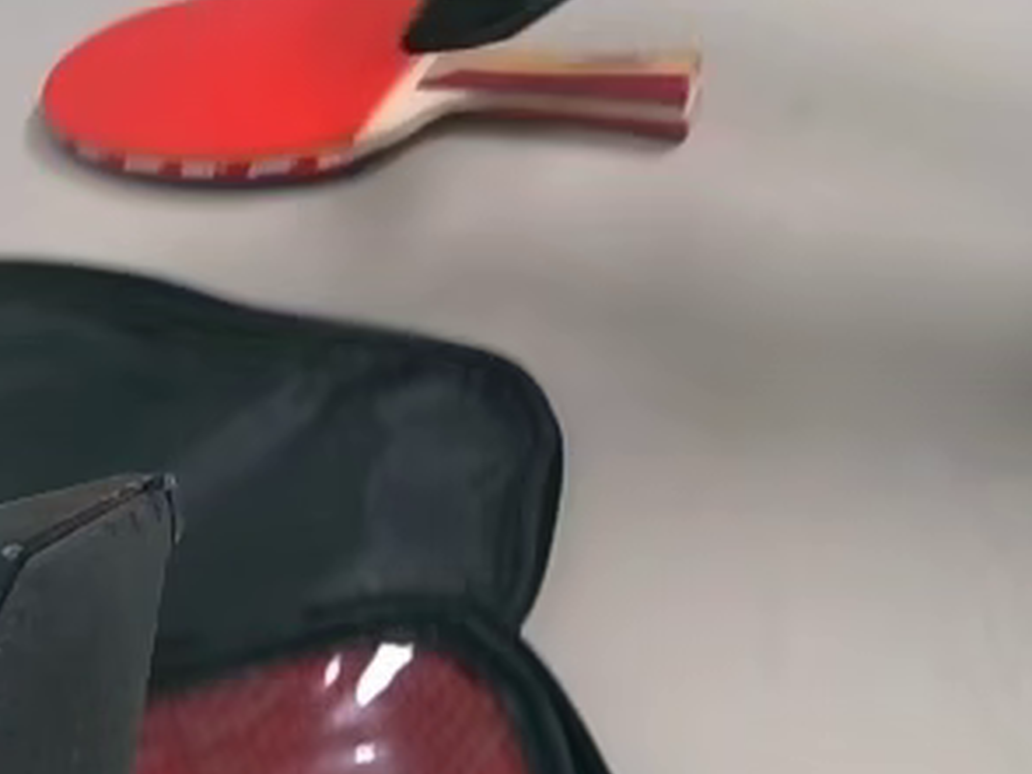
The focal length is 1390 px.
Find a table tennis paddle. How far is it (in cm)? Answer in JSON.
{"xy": [278, 82], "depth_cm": 51.4}
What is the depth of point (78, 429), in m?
0.360
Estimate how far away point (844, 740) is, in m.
0.276
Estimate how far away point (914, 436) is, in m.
0.345
